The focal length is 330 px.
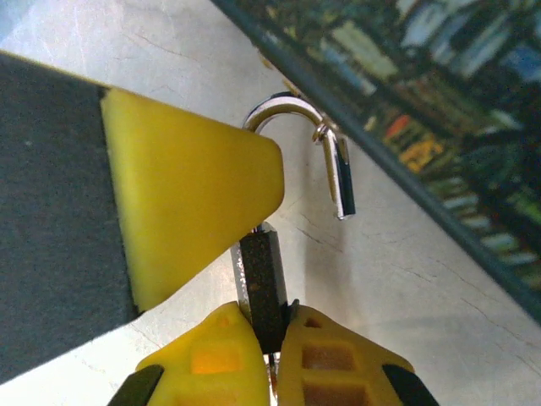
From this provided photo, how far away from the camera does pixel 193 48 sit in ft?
0.453

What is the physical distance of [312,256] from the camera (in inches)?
4.60

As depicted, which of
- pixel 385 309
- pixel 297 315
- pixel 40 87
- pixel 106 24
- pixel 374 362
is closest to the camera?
pixel 40 87

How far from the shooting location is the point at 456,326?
3.81 inches

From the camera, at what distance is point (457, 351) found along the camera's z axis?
97mm

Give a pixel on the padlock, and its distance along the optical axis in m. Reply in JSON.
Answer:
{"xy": [264, 283], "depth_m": 0.083}

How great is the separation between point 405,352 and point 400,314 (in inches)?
0.47

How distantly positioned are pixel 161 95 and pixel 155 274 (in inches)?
4.62

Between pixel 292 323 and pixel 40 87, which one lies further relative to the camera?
pixel 292 323

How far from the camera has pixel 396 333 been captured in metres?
0.105

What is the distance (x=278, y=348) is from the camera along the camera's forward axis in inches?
3.04

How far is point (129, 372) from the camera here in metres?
0.161

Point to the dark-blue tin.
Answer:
(439, 101)

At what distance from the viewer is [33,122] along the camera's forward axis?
42mm

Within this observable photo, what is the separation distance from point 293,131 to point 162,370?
0.280 feet

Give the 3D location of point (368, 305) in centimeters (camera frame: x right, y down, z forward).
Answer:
(3.3, 3.3, 10.8)

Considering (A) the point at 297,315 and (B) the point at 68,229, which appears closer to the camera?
(B) the point at 68,229

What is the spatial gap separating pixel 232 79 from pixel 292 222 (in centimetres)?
6.0

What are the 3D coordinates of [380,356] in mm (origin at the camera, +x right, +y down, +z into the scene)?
(23, 30, 65)
